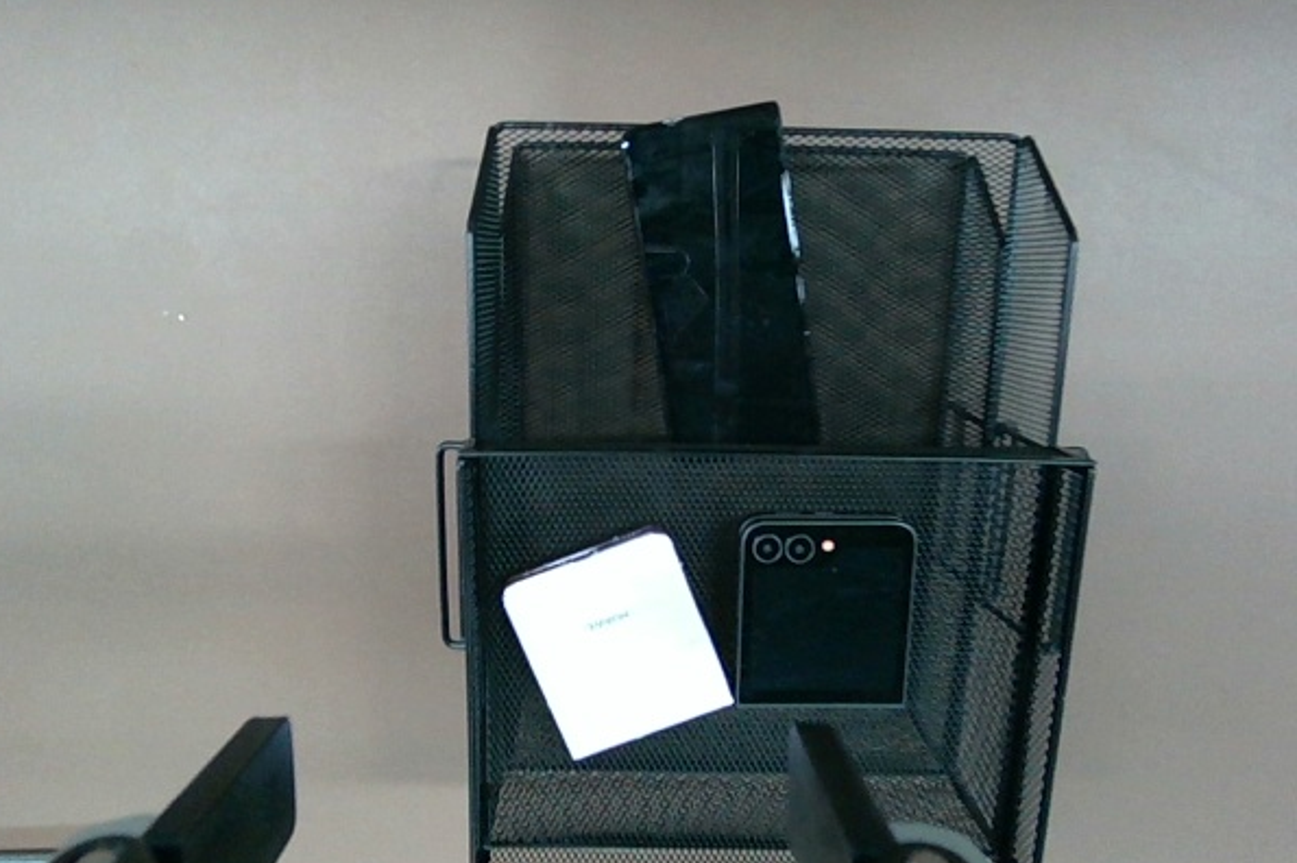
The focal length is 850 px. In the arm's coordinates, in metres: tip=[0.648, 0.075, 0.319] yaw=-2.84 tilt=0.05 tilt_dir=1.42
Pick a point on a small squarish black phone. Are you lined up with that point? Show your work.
Small squarish black phone: pixel (825, 580)
Spot straight below the gripper: (592, 453)
Error right in the picture ≈ 0.099 m
Error up in the picture ≈ -0.030 m
Picture right, in the arm's axes = (cos(yaw), sin(yaw)) = (cos(-2.84), sin(-2.84)) = (-0.955, -0.297)
Picture up, in the arm's axes = (-sin(yaw), cos(yaw)) = (0.297, -0.955)
Move = error right * picture right + error up * picture up = 0.099 * (-0.955, -0.297) + (-0.030) * (0.297, -0.955) = (-0.103, -0.001) m
New position = tip + move = (0.648, 0.075) + (-0.103, -0.001) = (0.545, 0.074) m
Length of the move = sqrt((-0.103)^2 + (-0.001)^2) = 0.103 m
Lined up (within 0.02 m)? 0.103 >= 0.02, so no
